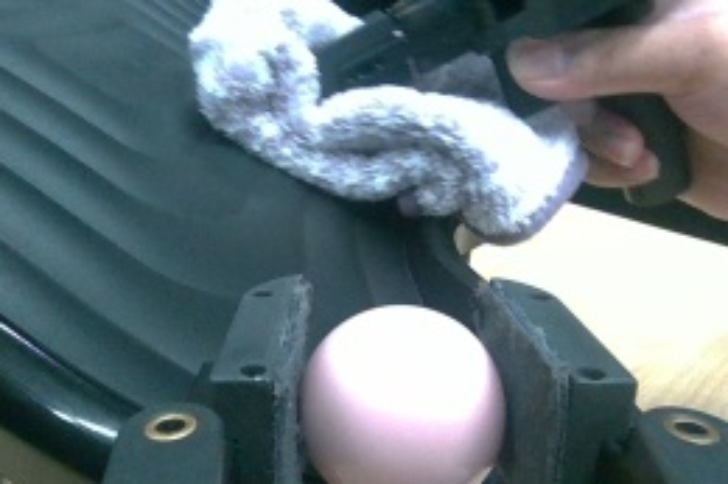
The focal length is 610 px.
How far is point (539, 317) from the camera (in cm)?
9.0
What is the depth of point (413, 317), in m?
0.097
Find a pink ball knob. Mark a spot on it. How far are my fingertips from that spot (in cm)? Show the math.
Where the fingertips would meet: at (394, 345), depth ≈ 11.2 cm
Pink ball knob: at (404, 407), depth ≈ 8.5 cm
Forward = object depth - fingertip depth = 8.5 - 11.2 = -2.7 cm
Right of the fingertips ≈ -0.1 cm
Down from the fingertips ≈ 0.7 cm
Total distance = √(forward² + right² + down²) = √((-2.7)² + (-0.1)² + 0.7²) = 2.8 cm
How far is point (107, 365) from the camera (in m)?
0.116
